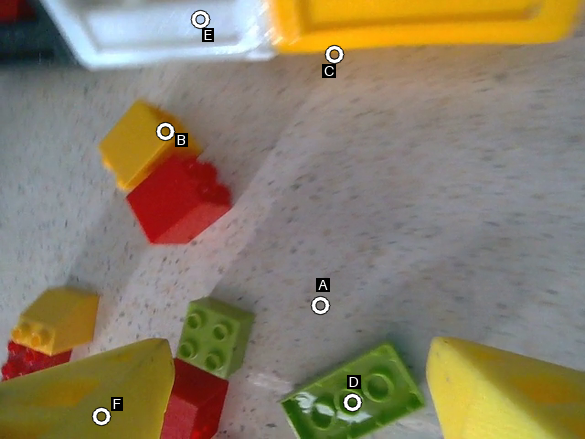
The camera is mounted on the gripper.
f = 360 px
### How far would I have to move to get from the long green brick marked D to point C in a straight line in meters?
0.178 m

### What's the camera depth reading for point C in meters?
0.191 m

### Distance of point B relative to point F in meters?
0.154 m

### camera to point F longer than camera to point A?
no

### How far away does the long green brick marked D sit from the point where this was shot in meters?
0.171 m

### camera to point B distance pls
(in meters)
0.187 m

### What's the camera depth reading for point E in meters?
0.170 m

